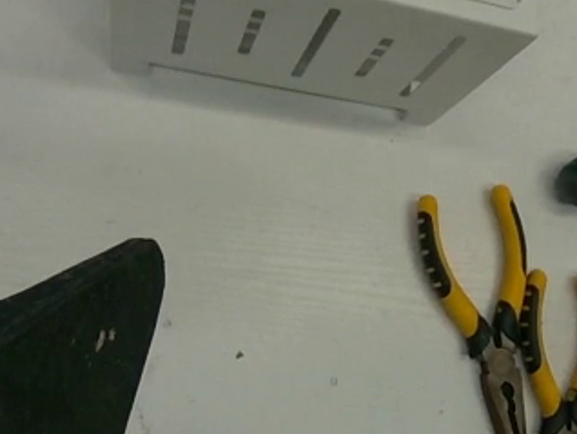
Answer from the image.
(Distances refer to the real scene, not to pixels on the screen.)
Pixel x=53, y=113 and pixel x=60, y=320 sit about 29.1 centimeters from each other.
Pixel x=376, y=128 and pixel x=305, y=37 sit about 10.4 centimeters from each other.
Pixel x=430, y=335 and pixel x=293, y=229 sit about 9.9 centimeters from each other.
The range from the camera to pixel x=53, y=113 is 38.3 centimeters.
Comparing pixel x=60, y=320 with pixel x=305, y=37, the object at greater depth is pixel x=305, y=37.
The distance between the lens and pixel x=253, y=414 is 37.3 centimeters.
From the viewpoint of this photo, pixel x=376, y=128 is 42.0 centimeters away.
